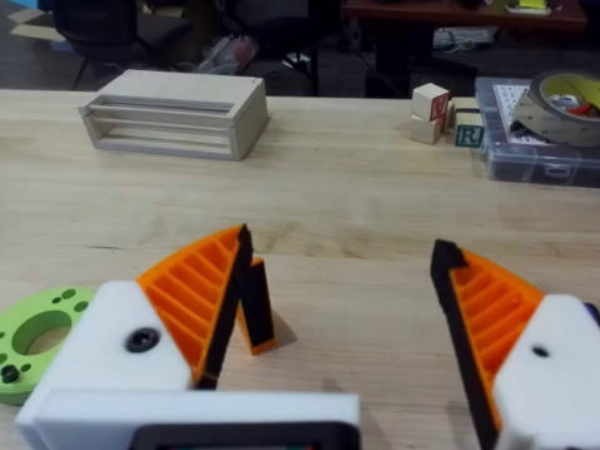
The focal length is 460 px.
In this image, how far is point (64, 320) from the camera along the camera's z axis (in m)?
0.35

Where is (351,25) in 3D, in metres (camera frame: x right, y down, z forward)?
(0.343, -1.328, 3.015)

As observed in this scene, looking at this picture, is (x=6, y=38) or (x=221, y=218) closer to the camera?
(x=221, y=218)

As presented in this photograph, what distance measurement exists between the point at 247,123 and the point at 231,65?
2477mm

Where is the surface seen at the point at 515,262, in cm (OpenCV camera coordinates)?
(18.4, 3.2, 38.0)

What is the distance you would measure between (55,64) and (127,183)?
3.22 m

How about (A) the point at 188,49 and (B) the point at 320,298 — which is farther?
(A) the point at 188,49

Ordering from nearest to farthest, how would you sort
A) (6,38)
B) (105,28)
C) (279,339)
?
(279,339)
(105,28)
(6,38)

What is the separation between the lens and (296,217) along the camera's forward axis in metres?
0.44

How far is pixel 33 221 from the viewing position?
463 millimetres

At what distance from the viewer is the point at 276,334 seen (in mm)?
343

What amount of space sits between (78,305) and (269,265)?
147 millimetres

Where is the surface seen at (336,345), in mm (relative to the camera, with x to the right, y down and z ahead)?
(27, 87, 332)

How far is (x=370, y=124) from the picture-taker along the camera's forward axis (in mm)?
572

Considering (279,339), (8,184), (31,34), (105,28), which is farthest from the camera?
(31,34)

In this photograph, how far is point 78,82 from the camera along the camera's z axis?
2.88 meters

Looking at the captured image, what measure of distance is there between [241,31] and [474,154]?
207.4cm

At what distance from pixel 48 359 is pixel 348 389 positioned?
0.656ft

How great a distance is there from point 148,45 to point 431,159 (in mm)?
1919

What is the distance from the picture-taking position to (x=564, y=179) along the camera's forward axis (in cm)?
45.0

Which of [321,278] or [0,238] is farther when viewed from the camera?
[0,238]

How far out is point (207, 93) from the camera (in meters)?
0.54

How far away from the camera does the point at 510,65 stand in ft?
9.18
